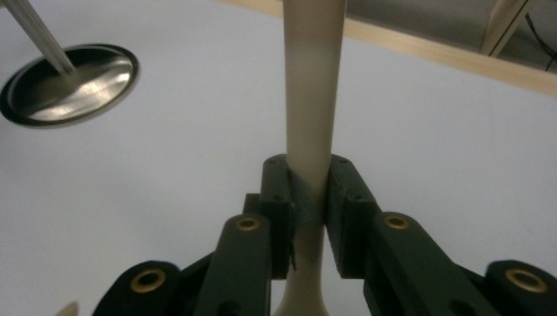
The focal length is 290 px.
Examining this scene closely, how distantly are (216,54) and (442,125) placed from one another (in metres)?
0.272

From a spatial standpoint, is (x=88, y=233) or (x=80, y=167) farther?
(x=80, y=167)

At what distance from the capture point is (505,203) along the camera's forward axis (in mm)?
230

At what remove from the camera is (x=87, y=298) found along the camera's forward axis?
0.195m

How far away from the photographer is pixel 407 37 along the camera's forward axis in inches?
15.94

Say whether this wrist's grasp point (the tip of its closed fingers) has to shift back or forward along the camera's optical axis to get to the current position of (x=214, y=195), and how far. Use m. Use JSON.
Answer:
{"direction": "forward", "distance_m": 0.129}

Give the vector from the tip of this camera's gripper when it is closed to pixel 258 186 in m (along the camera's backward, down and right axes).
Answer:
(-0.133, 0.018, -0.026)

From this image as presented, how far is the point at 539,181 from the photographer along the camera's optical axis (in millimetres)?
242

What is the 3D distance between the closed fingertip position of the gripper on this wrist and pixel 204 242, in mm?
136

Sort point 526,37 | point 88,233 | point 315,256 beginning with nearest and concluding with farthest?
1. point 315,256
2. point 88,233
3. point 526,37

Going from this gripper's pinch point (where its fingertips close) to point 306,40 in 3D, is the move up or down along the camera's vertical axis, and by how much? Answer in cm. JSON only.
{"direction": "up", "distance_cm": 3.4}

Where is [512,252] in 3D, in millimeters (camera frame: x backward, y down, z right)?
(-207, 69, 171)

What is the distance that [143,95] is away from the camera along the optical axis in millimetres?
317

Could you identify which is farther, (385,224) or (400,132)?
(400,132)

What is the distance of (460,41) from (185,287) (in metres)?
1.818

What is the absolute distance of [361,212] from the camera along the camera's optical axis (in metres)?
0.071

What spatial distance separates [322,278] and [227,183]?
0.108 meters

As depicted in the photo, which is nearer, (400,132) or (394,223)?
(394,223)

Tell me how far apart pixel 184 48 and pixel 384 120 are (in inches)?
10.41

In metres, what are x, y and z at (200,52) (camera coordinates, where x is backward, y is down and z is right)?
(-0.364, -0.135, -0.099)

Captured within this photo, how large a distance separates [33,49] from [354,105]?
1.353 feet

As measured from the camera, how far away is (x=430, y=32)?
1.525 meters

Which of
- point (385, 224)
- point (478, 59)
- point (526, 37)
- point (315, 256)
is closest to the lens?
point (385, 224)

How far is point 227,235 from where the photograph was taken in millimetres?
64

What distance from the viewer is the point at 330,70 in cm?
7.0

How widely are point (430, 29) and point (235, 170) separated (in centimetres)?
170.3

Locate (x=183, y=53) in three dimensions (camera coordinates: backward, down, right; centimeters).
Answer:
(-36.2, -13.3, -12.1)
